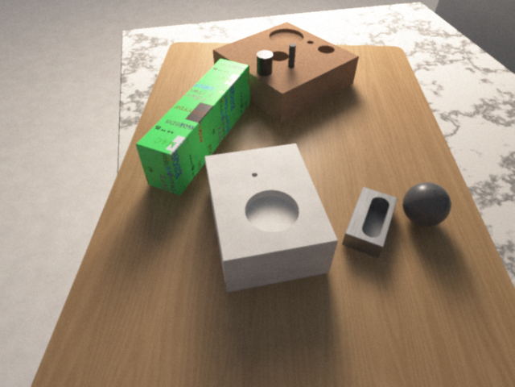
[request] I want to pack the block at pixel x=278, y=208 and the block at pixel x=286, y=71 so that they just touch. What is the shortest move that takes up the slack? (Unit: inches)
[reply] roughly 4.1 inches
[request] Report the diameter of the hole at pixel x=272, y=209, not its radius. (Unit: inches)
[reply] roughly 1.9 inches
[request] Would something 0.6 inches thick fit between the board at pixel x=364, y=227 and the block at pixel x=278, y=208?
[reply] yes
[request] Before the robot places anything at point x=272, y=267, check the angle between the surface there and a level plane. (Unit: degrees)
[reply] roughly 90°
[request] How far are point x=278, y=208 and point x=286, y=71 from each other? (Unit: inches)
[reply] roughly 9.5 inches
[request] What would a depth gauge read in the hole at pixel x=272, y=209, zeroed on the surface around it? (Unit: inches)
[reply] roughly 0.4 inches
